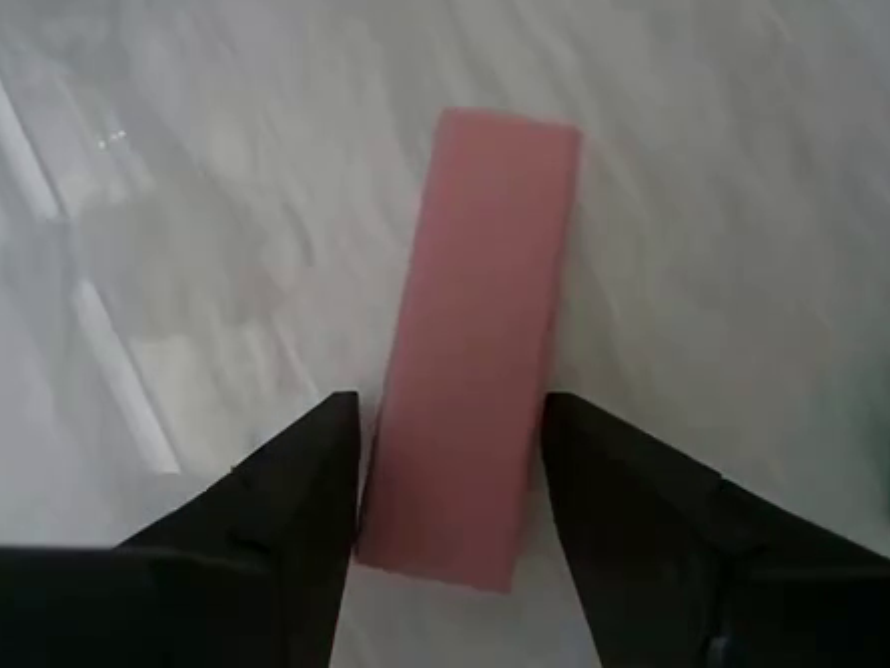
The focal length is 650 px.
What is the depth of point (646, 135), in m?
0.121
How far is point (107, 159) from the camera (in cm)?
12.5
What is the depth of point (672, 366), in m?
0.114
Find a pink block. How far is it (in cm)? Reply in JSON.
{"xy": [480, 295], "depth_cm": 10.1}
